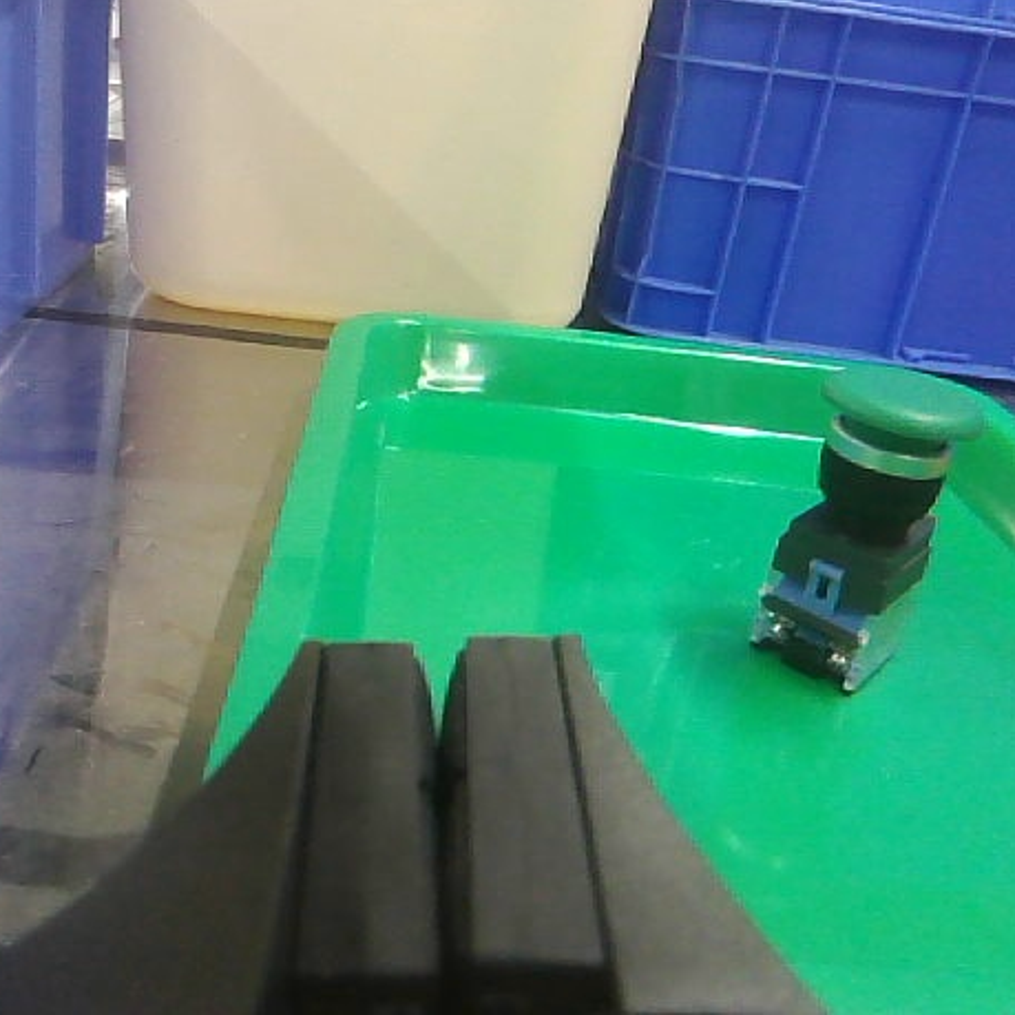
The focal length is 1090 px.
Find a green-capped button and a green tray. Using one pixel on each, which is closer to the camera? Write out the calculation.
Green-capped button: at (865, 525), depth: about 26.6 cm
Green tray: at (817, 817), depth: about 23.3 cm
Comparison: 23.3 < 26.6
Closer: green tray
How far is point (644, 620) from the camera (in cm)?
30.0
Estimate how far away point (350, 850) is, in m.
0.080
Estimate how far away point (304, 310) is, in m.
0.504
